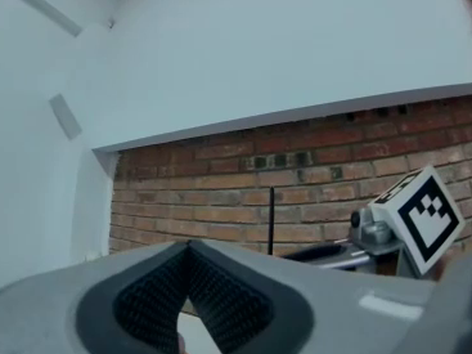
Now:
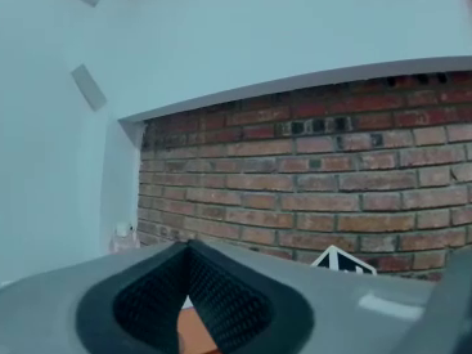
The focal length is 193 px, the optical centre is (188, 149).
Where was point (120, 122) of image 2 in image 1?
[94, 152]
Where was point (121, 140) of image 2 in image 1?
[95, 170]
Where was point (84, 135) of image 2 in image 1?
[58, 163]
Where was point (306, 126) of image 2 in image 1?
[269, 161]
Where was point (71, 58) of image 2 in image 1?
[50, 86]
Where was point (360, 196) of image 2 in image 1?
[321, 226]
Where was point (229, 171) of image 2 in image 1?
[197, 204]
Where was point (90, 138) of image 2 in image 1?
[64, 166]
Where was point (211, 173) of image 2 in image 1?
[180, 204]
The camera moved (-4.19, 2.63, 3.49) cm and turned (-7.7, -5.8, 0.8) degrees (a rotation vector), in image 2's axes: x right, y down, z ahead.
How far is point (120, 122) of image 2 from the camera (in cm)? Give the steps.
Same point in image 1: (94, 152)
Lens distortion: too large to triangulate
Estimated depth ≈ 91.8 cm
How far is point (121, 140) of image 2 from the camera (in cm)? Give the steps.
Same point in image 1: (95, 170)
Lens distortion: too large to triangulate
Estimated depth ≈ 91.6 cm
